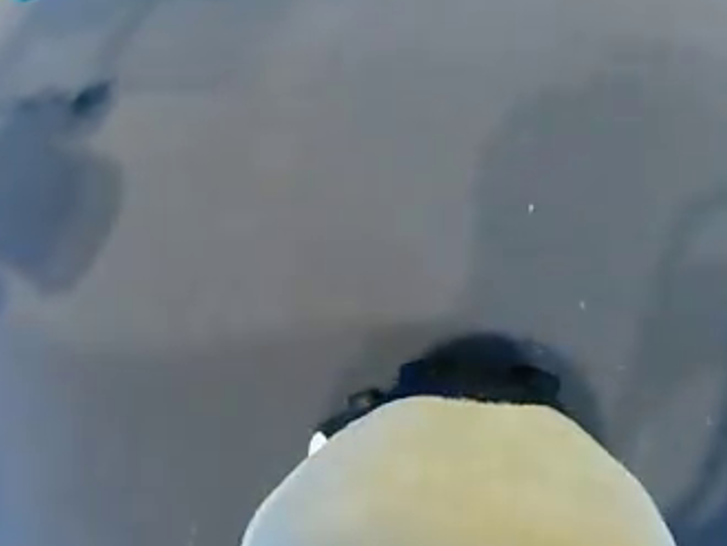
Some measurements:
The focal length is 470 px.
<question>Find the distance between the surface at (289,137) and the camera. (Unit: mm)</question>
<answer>178 millimetres.</answer>
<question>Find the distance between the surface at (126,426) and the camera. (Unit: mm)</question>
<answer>156 millimetres.</answer>
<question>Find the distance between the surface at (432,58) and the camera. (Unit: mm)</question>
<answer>179 millimetres.</answer>
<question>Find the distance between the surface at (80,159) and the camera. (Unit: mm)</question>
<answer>202 millimetres.</answer>
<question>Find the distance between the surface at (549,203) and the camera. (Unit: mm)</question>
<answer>151 millimetres.</answer>
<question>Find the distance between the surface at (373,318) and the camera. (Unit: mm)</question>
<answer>150 millimetres.</answer>
